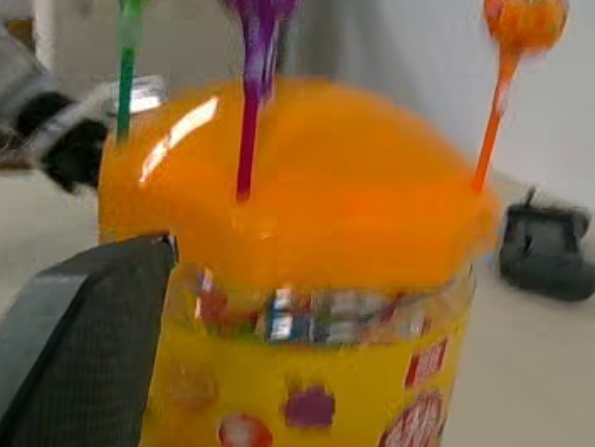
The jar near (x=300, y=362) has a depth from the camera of 19.4 centimeters.
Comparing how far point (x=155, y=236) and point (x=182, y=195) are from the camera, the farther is point (x=182, y=195).
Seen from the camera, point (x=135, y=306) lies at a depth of 8.9 centimeters.
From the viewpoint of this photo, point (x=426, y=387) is 21.6 centimeters away.
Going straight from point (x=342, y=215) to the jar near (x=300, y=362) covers 4.6 centimeters.
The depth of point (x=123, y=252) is 9.1 centimeters.
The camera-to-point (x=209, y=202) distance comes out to 18.5 centimeters.
